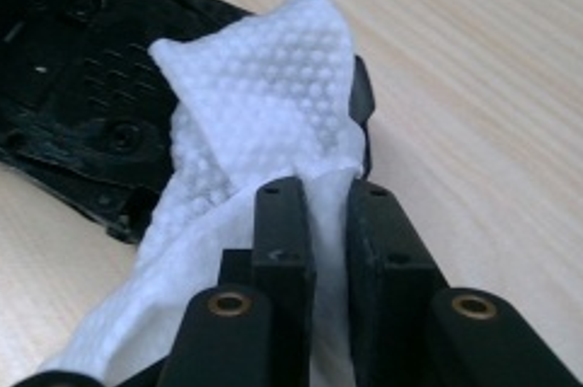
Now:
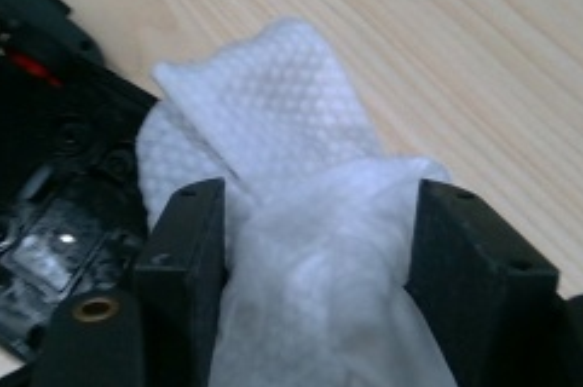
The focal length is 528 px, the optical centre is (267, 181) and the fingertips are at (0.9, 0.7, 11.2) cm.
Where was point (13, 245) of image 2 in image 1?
out of view
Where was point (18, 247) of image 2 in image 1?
out of view
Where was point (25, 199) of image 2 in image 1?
[3, 42]
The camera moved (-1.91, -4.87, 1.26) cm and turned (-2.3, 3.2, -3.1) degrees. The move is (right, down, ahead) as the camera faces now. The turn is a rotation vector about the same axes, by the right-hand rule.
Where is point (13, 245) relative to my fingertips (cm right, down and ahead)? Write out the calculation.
Same point in image 1: out of view, so can't triangulate
Estimated depth ≈ 11.3 cm
Right of the camera = (x − centre x) × depth / focal length = (13 − 267) × 11.3 / 528 = -5.4 cm
Down from the camera = (y − centre y) × depth / focal length = (245 − 181) × 11.3 / 528 = 1.4 cm
Offset = (right, down, depth) − fingertips = (-5.4, 1.4, 11.3) − (0.9, 0.7, 11.2) = (-6.3, 0.7, 0.1) cm
Is that point where the fingertips would close? no
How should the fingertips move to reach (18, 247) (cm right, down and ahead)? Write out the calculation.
Same point in image 1: out of view, so can't triangulate
Estimated depth ≈ 11.3 cm
Right of the camera = (x − centre x) × depth / focal length = (18 − 267) × 11.3 / 528 = -5.3 cm
Down from the camera = (y − centre y) × depth / focal length = (247 − 181) × 11.3 / 528 = 1.4 cm
Offset = (right, down, depth) − fingertips = (-5.3, 1.4, 11.3) − (0.9, 0.7, 11.2) = (-6.2, 0.7, 0.1) cm
Is that point where the fingertips would close? no
